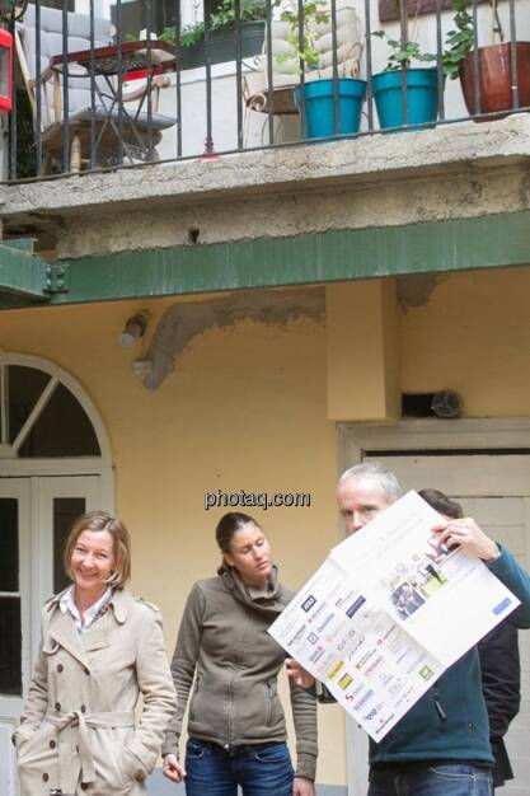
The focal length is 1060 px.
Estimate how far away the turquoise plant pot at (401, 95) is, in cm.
516.8
